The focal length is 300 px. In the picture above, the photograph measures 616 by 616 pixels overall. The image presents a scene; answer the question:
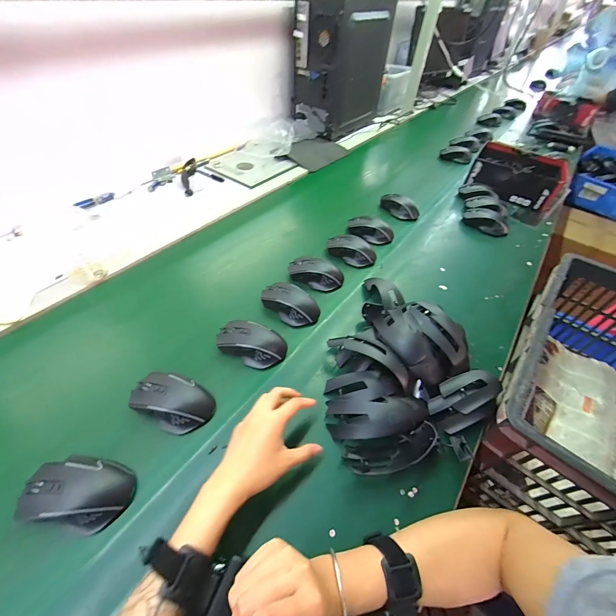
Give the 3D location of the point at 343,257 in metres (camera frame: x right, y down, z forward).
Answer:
(0.083, -0.116, 0.693)

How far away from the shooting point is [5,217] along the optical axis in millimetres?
685

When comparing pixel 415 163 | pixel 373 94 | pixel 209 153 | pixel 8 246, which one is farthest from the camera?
pixel 415 163

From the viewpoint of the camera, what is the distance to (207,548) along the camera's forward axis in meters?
0.27

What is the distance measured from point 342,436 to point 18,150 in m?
0.91

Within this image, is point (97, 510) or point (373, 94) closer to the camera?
point (97, 510)

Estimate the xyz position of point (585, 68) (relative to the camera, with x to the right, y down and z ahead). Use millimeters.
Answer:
(1403, -1212, 1516)

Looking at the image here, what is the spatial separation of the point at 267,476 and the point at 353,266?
0.47 meters

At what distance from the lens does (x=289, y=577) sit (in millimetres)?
221

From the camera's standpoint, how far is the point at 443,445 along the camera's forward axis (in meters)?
0.41

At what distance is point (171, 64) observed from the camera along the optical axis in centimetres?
81.7

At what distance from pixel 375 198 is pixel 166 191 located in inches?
23.90

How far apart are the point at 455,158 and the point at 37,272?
1.26 metres

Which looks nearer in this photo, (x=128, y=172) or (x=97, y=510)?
(x=97, y=510)

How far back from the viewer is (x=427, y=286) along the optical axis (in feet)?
2.12

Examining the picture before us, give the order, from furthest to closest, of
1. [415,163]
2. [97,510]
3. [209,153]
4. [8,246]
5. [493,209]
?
1. [415,163]
2. [209,153]
3. [493,209]
4. [8,246]
5. [97,510]

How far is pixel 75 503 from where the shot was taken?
33.3 centimetres

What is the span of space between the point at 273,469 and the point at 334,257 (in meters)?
0.48

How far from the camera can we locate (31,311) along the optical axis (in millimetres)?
533

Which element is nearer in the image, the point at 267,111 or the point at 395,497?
the point at 395,497

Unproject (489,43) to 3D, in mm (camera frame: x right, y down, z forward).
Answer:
(1227, -1789, 2028)

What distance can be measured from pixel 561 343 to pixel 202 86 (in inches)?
47.97

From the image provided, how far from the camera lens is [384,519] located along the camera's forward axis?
36.1cm
